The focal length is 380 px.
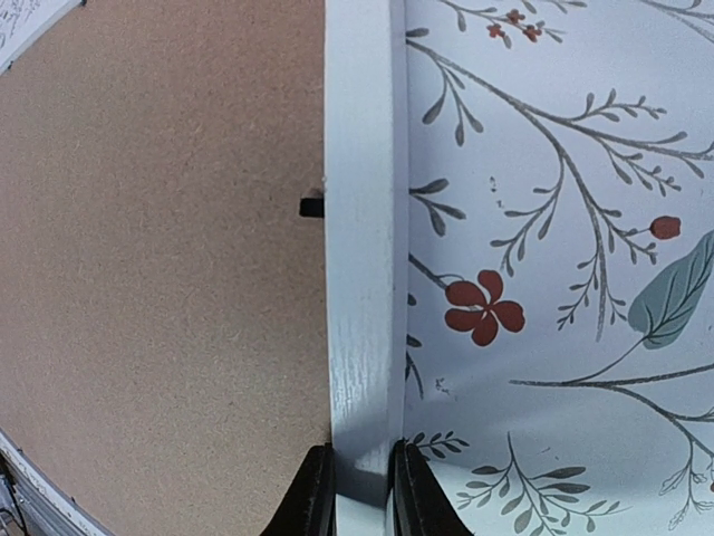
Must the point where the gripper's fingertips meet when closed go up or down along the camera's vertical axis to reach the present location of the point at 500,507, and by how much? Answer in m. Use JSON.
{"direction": "down", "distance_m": 0.020}

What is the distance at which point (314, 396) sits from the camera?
0.104 metres

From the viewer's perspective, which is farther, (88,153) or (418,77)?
(88,153)

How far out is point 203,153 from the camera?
0.101 m

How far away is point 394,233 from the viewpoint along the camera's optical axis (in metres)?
0.087

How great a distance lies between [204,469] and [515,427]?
4.46 inches

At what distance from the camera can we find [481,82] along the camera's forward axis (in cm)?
7.8

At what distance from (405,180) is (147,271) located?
8.9 cm

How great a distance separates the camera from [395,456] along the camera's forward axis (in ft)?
0.285

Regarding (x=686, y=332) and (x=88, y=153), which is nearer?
(x=686, y=332)

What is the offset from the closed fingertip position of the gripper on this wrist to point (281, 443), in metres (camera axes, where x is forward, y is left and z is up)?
(0.017, 0.026, -0.004)

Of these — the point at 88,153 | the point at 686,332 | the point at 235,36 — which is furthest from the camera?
the point at 88,153

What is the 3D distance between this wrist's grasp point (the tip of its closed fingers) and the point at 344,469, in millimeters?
6

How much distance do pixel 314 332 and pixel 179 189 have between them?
0.195 ft

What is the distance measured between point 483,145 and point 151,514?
218 mm

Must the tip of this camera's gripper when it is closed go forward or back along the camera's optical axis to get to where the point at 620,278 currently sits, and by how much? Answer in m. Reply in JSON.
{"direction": "back", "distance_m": 0.019}

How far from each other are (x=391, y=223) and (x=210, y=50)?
0.250ft

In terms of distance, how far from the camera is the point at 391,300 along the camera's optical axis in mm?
90

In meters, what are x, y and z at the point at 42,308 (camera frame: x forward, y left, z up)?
(0.146, 0.160, -0.022)

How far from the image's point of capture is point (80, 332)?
135 millimetres

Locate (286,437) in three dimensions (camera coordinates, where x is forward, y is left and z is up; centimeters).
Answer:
(10.9, 2.3, -5.3)

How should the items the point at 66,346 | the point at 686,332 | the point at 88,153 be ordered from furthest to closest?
the point at 66,346 → the point at 88,153 → the point at 686,332

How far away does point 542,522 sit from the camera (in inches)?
3.50

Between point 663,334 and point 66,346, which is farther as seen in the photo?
point 66,346

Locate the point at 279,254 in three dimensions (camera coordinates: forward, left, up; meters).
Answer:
(0.099, 0.021, 0.003)

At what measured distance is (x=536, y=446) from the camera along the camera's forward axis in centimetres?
8.7

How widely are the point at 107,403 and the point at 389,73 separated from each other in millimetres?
171
